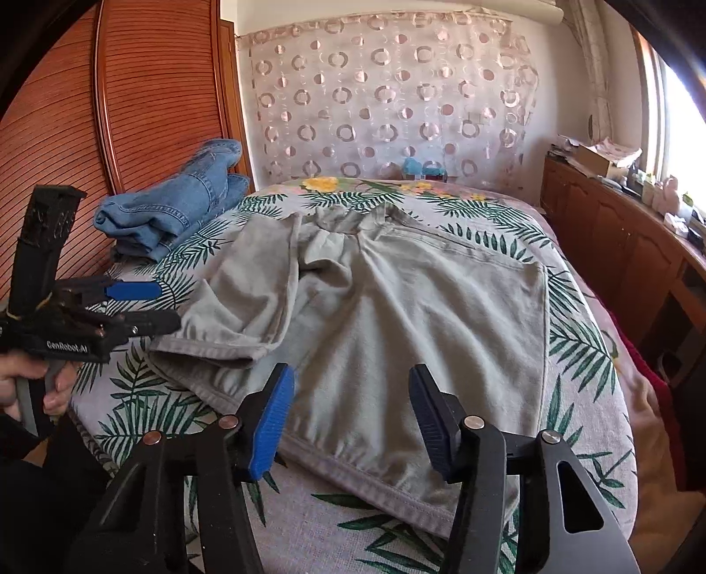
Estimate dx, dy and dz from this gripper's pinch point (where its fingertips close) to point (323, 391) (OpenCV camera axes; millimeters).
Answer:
(-12, 0, -12)

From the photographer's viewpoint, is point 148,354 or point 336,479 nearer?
point 336,479

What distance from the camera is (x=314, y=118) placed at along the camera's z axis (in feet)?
6.10

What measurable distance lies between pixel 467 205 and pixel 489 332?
21.8 centimetres

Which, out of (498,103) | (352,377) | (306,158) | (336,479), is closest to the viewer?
(336,479)

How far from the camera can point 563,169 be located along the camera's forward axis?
4.322ft

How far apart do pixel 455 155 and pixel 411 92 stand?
1.918ft

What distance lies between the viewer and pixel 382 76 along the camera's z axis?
1.55 metres

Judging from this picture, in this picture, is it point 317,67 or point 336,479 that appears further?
point 317,67

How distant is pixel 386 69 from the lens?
1.51 meters

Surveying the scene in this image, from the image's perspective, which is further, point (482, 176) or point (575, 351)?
point (482, 176)

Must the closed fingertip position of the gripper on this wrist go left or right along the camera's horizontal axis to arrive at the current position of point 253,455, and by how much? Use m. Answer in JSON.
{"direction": "left", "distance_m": 0.026}

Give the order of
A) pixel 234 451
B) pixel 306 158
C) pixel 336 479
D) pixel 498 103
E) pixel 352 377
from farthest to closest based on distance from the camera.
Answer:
pixel 306 158
pixel 498 103
pixel 352 377
pixel 336 479
pixel 234 451

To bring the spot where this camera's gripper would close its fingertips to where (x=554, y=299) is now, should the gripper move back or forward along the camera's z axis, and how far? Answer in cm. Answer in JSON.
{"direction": "forward", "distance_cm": 2.9}

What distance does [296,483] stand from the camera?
9.0 centimetres

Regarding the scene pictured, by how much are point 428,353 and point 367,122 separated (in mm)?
2205

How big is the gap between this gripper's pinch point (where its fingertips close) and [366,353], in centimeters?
1.6

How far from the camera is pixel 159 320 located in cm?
12.7

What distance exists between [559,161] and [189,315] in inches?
88.47

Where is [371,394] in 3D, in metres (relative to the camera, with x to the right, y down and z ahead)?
(0.010, 0.037, 0.114)

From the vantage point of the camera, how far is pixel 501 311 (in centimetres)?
15.0

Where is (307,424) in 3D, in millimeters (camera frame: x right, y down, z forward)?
(-17, 48, 107)

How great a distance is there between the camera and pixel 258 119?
1945 mm

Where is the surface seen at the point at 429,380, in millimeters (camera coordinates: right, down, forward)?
(29, 27, 95)

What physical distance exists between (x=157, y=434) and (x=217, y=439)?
0.02 m

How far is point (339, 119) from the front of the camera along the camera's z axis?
1.84 metres

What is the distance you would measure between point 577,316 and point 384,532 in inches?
6.72
